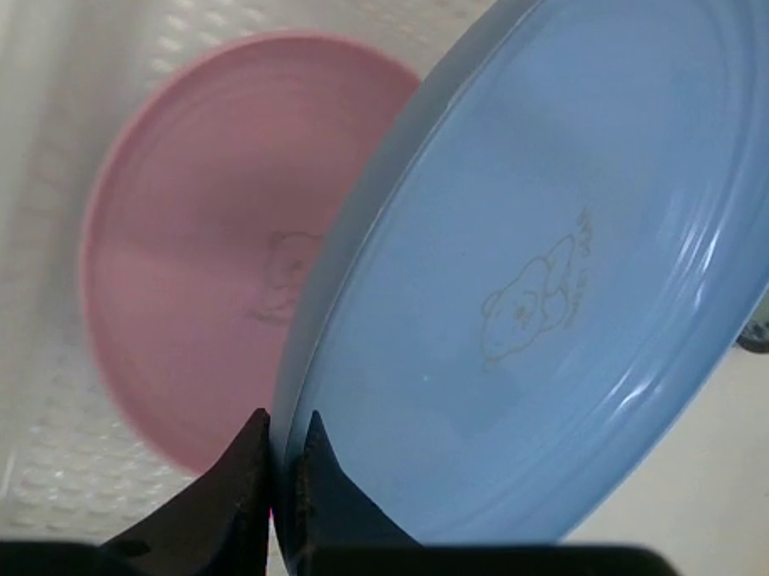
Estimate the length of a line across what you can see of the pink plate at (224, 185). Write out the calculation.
True span ≈ 15.1 cm
Edge pixels: (126, 414), (303, 33)
Span in the image = √((303 − 126)² + (414 − 33)²) = 420 px
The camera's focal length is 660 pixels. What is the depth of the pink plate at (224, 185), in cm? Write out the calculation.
Distance = focal length × true span / span in the image = 660 × 15.1 / 420 = 23.7 cm
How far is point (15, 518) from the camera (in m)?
0.29
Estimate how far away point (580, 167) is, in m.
0.17
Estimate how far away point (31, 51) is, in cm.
25.7
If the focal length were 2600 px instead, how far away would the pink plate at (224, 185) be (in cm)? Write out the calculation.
Distance = focal length × true span / span in the image = 2600 × 15.1 / 420 = 93.5 cm
